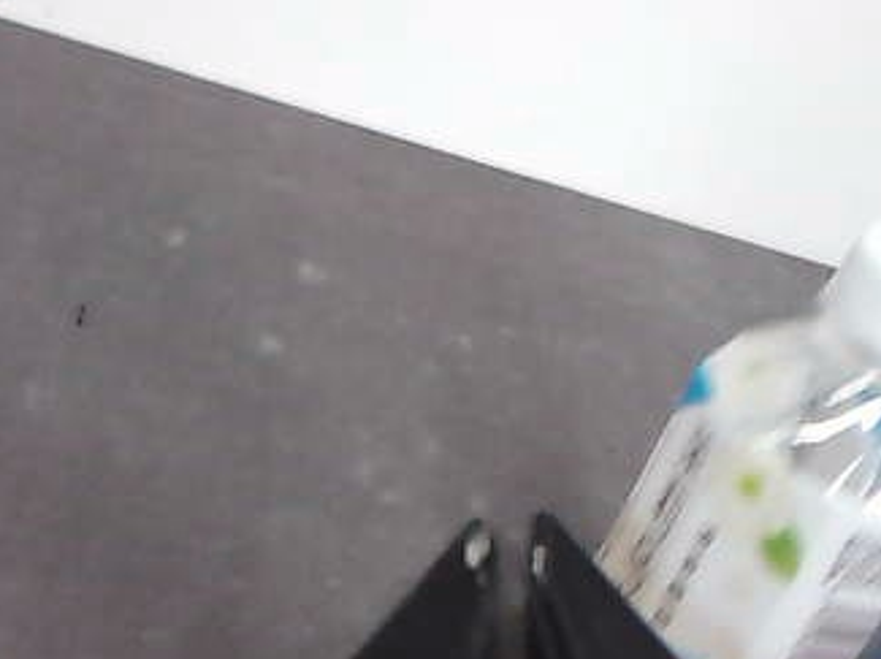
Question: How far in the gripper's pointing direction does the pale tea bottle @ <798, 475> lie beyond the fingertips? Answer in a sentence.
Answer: Looking down the gripper's axis, the fingertips are behind the pale tea bottle @ <798, 475> by 11.8 cm.

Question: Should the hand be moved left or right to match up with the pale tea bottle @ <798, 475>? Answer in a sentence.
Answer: To line up with the pale tea bottle @ <798, 475>, the gripper must shift right.

